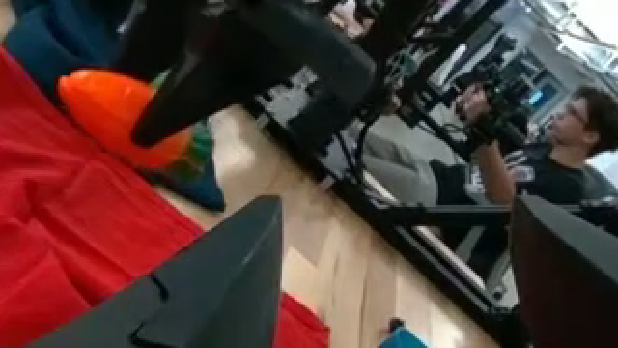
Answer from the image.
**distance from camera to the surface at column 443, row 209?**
79.3 centimeters

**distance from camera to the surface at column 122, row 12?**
65.8 centimeters

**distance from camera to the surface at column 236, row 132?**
70.0 centimeters

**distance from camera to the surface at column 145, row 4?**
31.7 centimeters

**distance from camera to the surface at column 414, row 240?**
80.8 centimeters

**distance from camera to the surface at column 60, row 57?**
46.5 centimeters

